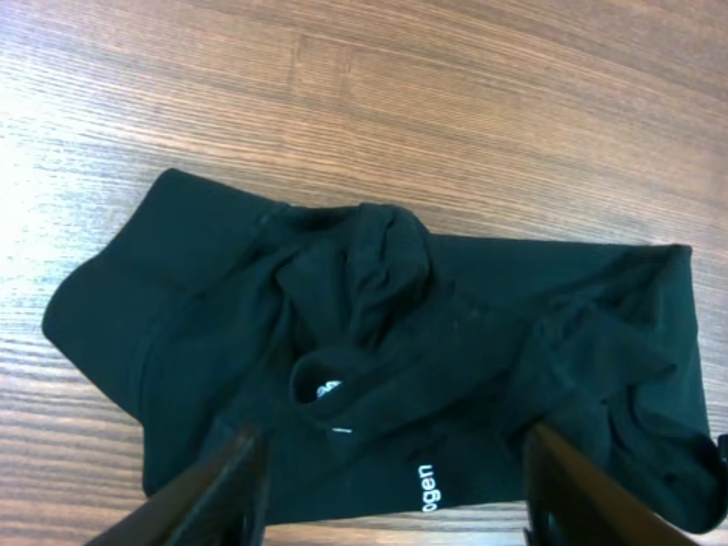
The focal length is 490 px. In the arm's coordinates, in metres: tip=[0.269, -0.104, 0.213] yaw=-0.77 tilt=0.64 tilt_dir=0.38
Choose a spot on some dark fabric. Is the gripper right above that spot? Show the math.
Dark fabric: at (252, 298)
Going straight down, the gripper lands at: (305, 375)
Error right in the image ≈ -0.027 m
Error up in the image ≈ 0.039 m
Image right, in the arm's axes = (cos(yaw), sin(yaw)) = (cos(-0.77), sin(-0.77)) = (0.718, -0.696)
Image up, in the arm's axes = (-sin(yaw), cos(yaw)) = (0.696, 0.718)
Move = error right × image right + error up × image up = -0.027 × (0.718, -0.696) + 0.039 × (0.696, 0.718) = (0.008, 0.047) m
Target = tip + move = (0.269, -0.104) + (0.008, 0.047) = (0.277, -0.057) m
Distance to move = √(0.008² + 0.047²) = 0.048 m
Lined up (within 0.02 m)? 0.048 ≥ 0.02, so no
